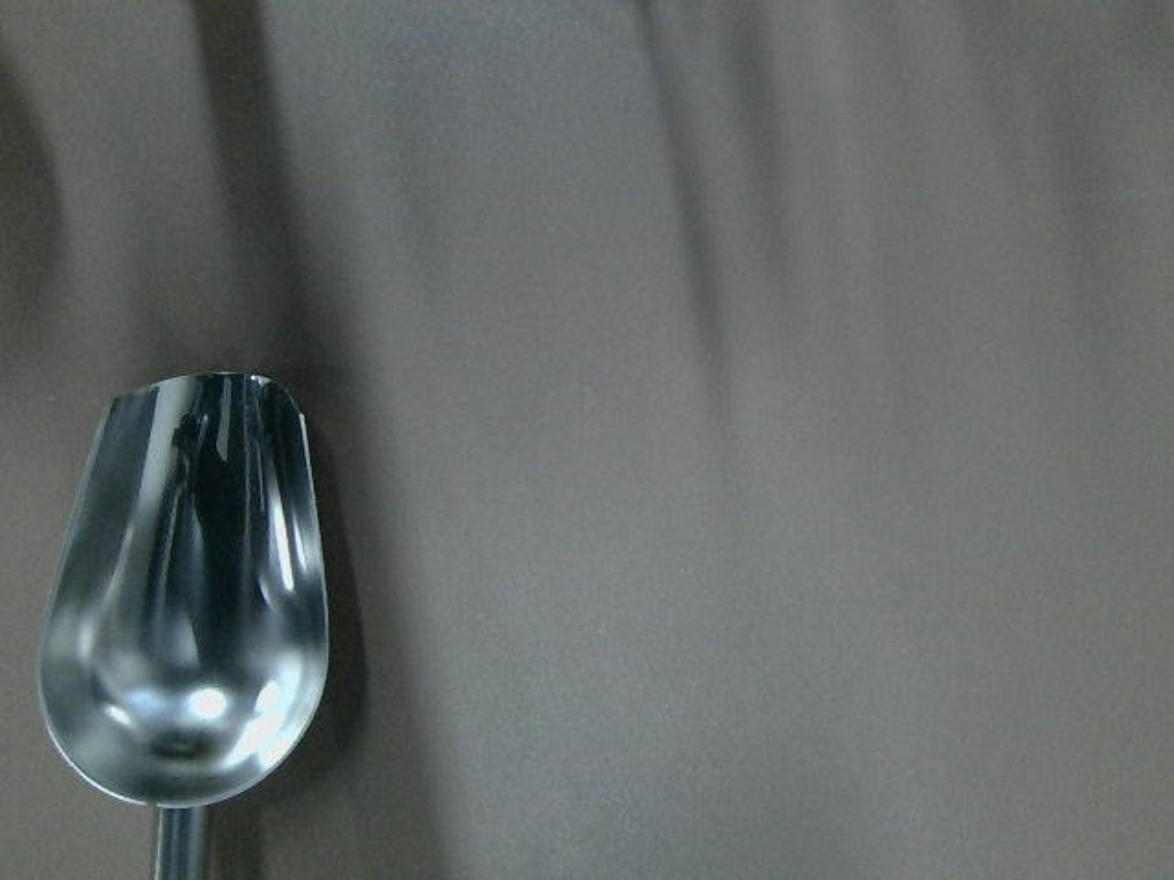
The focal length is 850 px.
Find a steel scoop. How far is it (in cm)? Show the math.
Position in the image: (184, 607)
Endpoints: (44, 626), (329, 626)
Span in the image = 329 - 44 = 285 px
Physical span ≈ 9.5 cm
Distance = focal length * physical span / span in the image = 850 * 9.5 / 285 = 28.3 cm
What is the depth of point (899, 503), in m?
0.333
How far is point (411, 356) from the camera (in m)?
0.320
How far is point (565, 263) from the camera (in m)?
0.320
